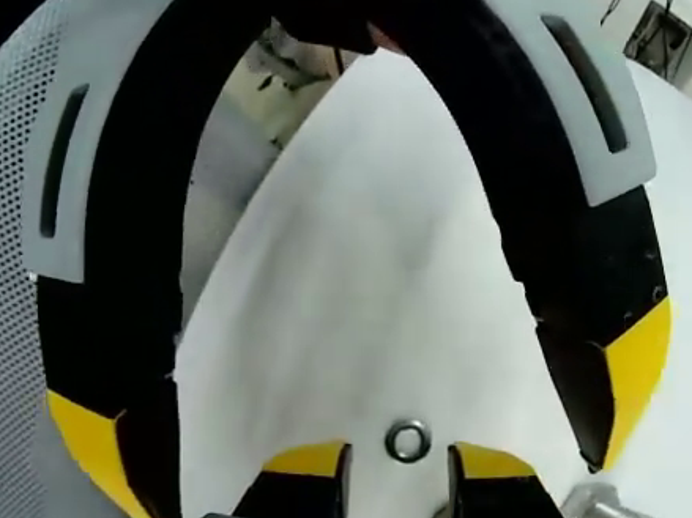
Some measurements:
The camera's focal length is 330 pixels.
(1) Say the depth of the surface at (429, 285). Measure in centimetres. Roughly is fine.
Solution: 14 cm.
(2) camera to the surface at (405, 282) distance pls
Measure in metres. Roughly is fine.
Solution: 0.15 m.
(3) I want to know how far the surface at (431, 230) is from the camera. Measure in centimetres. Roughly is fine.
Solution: 15 cm.
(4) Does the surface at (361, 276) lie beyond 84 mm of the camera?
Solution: Yes.
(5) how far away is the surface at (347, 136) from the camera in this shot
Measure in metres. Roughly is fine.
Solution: 0.18 m.
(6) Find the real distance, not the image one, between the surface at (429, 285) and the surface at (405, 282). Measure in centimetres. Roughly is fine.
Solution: 1 cm.
